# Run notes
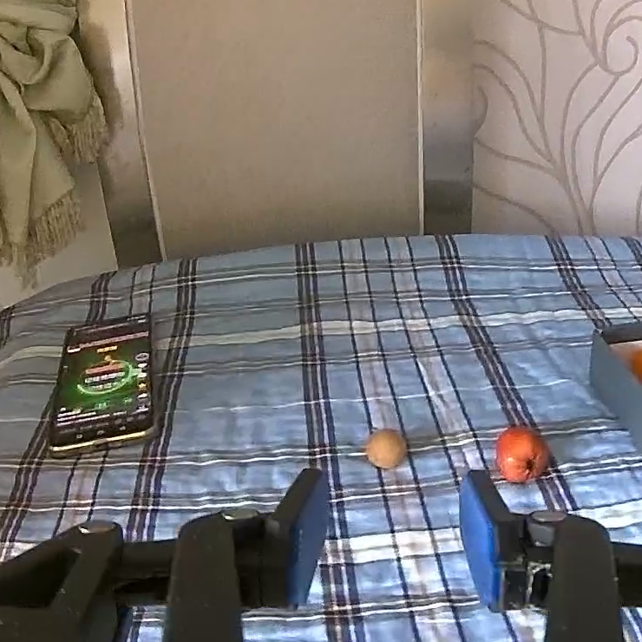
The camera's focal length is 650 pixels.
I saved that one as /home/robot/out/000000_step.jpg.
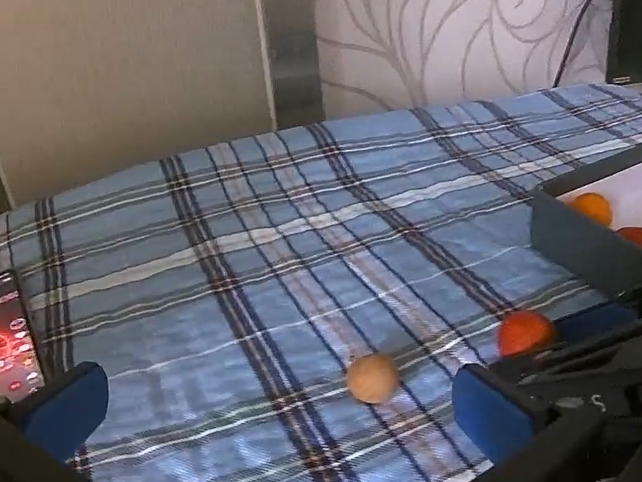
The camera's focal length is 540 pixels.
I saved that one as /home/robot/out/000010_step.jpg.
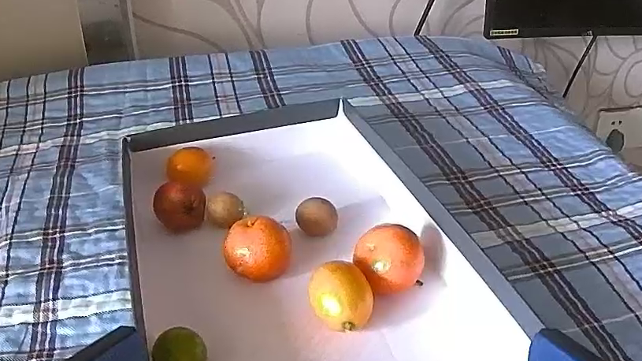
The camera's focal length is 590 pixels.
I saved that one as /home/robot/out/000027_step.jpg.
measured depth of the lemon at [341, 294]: 0.296 meters
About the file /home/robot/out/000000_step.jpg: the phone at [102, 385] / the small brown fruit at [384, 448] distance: 0.221 meters
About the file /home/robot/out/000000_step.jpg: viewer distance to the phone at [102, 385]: 0.443 meters
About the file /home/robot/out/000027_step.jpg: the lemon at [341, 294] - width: 0.034 meters
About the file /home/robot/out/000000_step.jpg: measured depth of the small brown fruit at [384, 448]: 0.375 meters
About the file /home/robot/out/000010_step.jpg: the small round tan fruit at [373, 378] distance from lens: 0.232 meters
